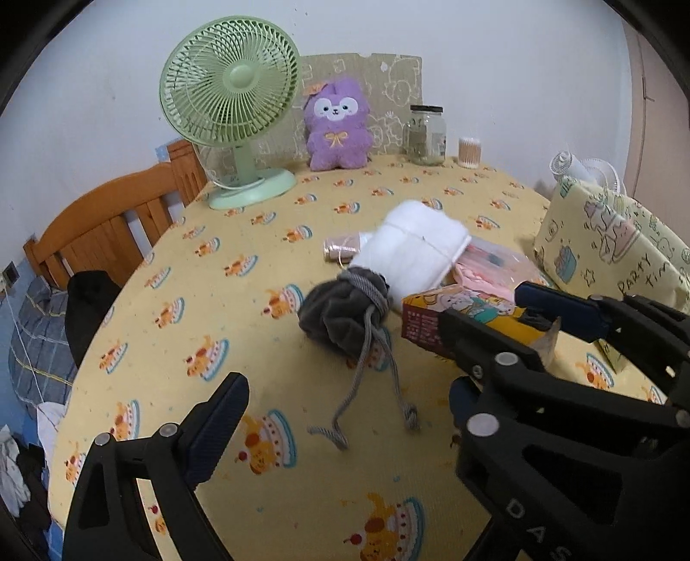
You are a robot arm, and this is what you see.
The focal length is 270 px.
Estimate the distance from the camera to the spot at pixel (481, 377). The depth is 78 mm.
how far the spot at pixel (243, 493) from the spot at pixel (473, 281) The distance is about 202 mm.
camera to the spot at pixel (171, 298) longer than camera to the spot at pixel (229, 226)? True or false? false
is the camera less than 500 mm away from the spot at pixel (249, 303)
True or false? true
What distance separates the spot at pixel (547, 243) from the camera? Its depth is about 203 mm.
